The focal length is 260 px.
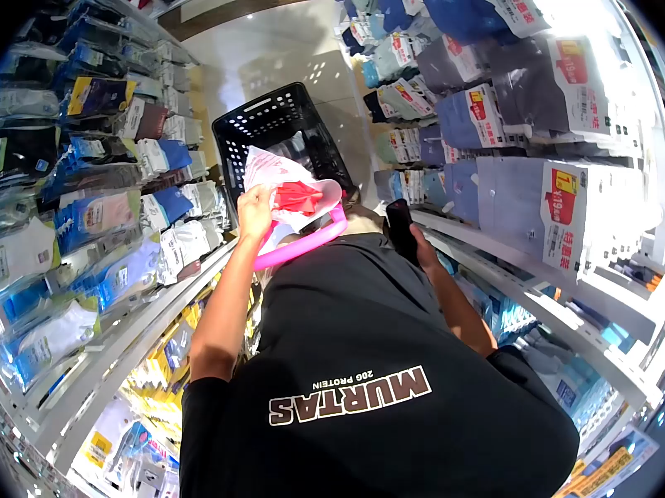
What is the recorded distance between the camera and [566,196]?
0.599 feet

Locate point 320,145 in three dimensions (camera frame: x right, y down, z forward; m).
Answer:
(-0.064, -0.561, 1.304)

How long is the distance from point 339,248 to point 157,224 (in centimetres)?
56.4

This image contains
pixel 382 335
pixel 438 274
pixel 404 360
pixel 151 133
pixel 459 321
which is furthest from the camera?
pixel 151 133

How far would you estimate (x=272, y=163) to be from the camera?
629 mm

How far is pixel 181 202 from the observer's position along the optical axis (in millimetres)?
735

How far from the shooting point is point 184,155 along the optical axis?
71.0 cm

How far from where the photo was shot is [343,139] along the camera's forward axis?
1.379 m

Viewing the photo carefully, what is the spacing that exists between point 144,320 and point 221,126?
74.6cm

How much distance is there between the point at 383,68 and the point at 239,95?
0.965 metres

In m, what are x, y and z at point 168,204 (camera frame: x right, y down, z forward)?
(-0.526, -0.153, 0.688)

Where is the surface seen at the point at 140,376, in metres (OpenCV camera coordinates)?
(-0.515, 0.328, 0.466)

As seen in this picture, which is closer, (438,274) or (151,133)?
(438,274)

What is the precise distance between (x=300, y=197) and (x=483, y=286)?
0.497 m

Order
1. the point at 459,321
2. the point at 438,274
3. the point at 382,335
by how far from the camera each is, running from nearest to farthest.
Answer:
the point at 382,335 < the point at 459,321 < the point at 438,274

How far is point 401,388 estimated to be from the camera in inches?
7.37

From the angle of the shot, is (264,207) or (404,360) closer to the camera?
(404,360)

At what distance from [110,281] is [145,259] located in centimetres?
12.9

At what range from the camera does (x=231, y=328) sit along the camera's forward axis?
1.219 feet

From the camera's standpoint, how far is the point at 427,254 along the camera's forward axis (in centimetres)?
54.0

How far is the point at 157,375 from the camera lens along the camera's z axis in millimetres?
453

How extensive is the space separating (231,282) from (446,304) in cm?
40.9

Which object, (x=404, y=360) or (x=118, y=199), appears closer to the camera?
(x=404, y=360)
